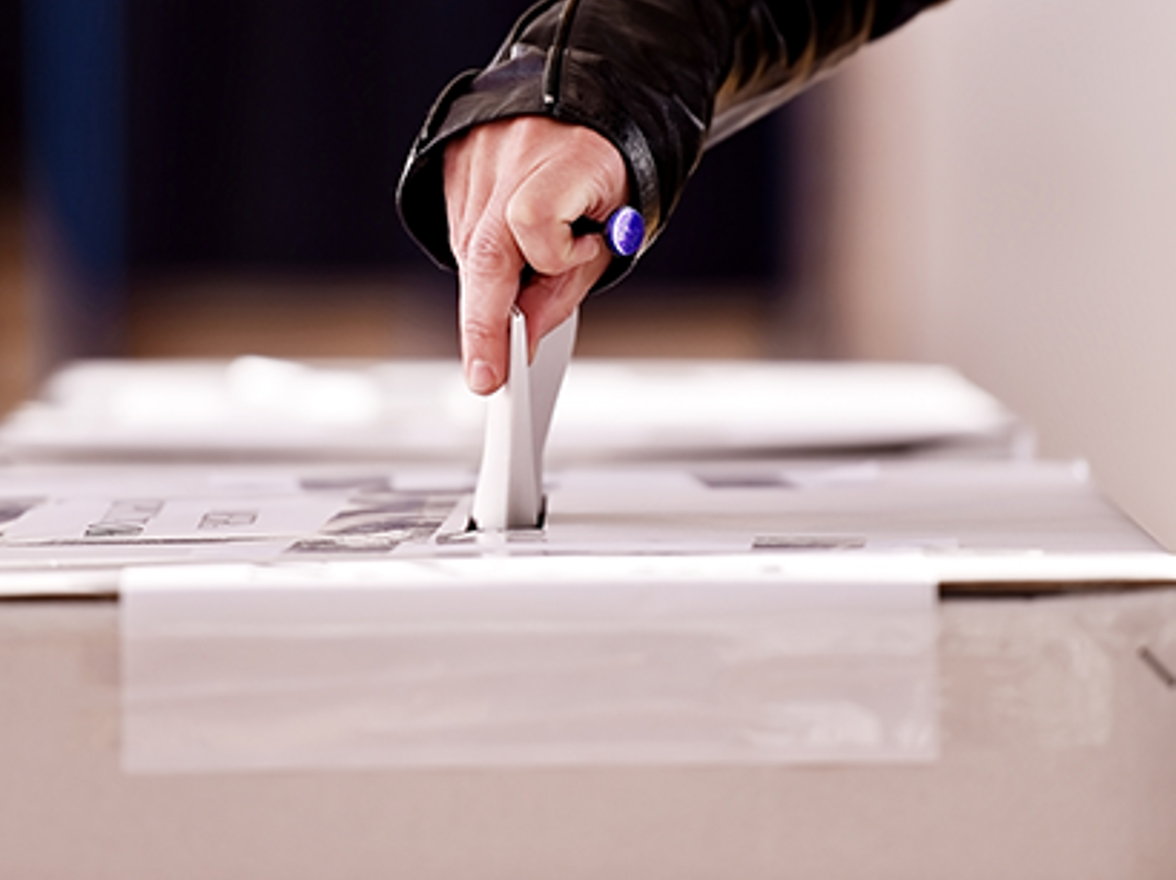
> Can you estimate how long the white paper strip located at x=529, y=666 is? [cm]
About 26.8 cm
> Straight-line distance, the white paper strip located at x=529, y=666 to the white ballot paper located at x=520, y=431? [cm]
About 15.1 cm
